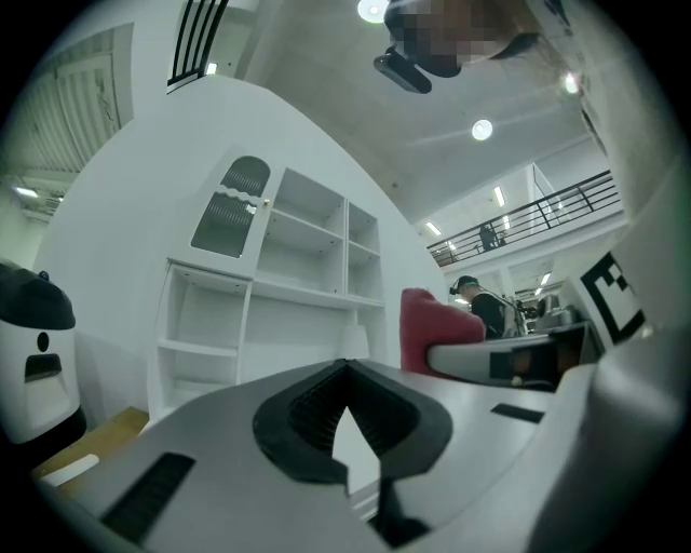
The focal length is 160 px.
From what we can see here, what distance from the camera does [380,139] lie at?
319.6 centimetres

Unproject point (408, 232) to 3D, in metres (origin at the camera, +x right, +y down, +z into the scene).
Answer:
(0.819, -0.578, 1.908)

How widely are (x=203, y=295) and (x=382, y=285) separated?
903 millimetres

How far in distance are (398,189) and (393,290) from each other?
161.36 inches

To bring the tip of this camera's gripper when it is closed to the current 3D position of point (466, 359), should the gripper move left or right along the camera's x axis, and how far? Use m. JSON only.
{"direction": "right", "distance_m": 0.082}

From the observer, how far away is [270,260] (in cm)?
80.9

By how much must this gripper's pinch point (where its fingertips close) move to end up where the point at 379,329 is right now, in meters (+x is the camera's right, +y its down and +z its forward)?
(0.197, 0.234, 0.769)

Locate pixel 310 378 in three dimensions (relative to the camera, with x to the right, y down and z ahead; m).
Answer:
(-0.018, 0.056, 0.083)

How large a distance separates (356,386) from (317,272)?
888mm

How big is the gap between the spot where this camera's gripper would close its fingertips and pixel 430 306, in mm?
80

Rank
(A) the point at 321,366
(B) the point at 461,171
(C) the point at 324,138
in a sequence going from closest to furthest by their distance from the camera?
(A) the point at 321,366 < (C) the point at 324,138 < (B) the point at 461,171

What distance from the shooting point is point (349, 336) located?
2.619 feet

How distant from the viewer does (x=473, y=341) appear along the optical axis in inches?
4.22

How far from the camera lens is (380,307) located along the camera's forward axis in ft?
2.863

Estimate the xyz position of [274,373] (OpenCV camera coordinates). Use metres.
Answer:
(-0.329, 0.455, 0.688)

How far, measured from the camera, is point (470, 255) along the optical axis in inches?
131.90

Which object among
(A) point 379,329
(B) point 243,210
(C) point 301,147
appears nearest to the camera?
(B) point 243,210

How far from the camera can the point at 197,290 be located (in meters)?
0.569

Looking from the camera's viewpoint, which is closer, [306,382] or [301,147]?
[306,382]

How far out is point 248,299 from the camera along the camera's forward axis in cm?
51.0

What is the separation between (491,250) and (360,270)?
365.3 centimetres

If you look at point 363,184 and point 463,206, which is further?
point 463,206

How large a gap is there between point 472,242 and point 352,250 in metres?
3.951

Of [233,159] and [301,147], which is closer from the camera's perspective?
[233,159]

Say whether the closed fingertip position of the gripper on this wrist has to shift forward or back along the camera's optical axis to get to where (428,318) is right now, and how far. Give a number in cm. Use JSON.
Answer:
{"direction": "forward", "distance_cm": 2.3}

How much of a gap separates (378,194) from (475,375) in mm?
1989

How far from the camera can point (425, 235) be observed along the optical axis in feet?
16.440
